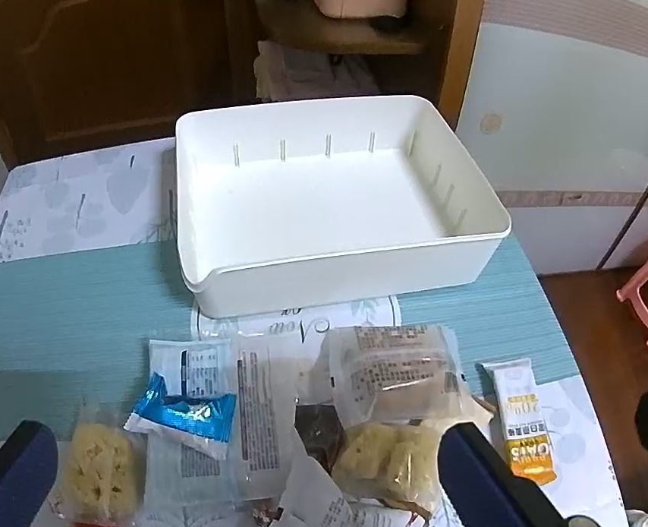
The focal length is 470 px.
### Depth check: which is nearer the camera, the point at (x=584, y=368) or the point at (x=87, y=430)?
point at (x=87, y=430)

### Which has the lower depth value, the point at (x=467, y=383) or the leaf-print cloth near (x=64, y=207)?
point at (x=467, y=383)

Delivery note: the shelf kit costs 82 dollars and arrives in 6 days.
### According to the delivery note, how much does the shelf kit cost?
82 dollars

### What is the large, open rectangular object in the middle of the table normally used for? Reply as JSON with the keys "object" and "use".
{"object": "white plastic bin", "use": "holding and organising items"}

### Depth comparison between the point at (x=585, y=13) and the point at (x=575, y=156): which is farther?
point at (x=575, y=156)

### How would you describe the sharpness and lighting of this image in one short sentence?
The scene is lit well enough to see clearly, but the image is slightly soft and small print is hard to read.

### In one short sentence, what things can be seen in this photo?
An empty white plastic bin, several packaged items, a patterned table covering, wooden furniture and two dark gripper tips are in view.

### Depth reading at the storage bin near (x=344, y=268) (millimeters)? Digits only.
405

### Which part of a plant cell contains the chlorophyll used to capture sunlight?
The chloroplast

